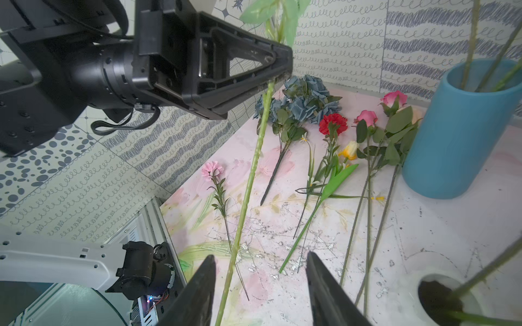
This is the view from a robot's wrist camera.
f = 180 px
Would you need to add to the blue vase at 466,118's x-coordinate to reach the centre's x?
no

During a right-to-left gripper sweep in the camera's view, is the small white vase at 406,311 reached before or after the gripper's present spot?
before

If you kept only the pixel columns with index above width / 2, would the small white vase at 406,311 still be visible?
yes

